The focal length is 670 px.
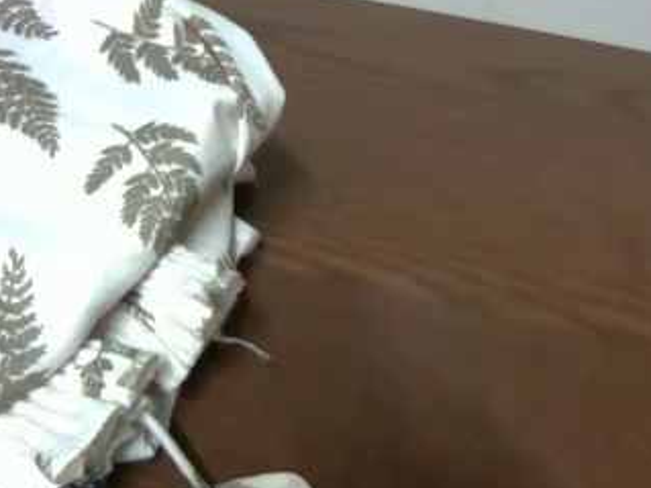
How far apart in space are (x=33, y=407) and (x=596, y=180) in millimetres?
328

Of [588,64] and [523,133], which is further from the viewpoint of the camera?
[588,64]

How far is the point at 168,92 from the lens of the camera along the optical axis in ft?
0.912

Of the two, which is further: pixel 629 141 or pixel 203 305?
pixel 629 141

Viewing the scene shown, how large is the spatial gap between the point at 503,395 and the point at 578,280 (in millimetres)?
90

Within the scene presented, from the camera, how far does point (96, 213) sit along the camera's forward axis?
249 mm

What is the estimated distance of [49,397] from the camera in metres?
0.224

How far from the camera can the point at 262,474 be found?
0.823 feet

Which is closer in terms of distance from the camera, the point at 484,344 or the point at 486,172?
the point at 484,344

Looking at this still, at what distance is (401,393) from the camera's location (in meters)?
0.278

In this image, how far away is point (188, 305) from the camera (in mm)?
258

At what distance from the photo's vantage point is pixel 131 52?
29.0 centimetres

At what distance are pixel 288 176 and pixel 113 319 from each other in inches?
6.60

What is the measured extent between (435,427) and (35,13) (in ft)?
0.794

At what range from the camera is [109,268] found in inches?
9.57

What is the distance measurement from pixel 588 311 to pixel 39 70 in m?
0.265

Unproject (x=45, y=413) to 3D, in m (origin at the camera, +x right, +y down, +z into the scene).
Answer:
(-0.087, 0.054, 0.221)

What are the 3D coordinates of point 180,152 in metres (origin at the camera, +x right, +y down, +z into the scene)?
(-0.053, -0.034, 0.264)

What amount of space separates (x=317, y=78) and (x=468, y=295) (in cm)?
22.7

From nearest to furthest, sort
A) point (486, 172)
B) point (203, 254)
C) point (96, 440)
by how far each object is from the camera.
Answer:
point (96, 440) < point (203, 254) < point (486, 172)

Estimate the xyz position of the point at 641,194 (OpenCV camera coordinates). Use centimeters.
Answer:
(19.5, -3.1, 38.8)

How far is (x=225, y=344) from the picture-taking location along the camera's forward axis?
0.299 meters

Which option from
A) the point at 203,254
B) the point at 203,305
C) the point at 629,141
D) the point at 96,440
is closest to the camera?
the point at 96,440
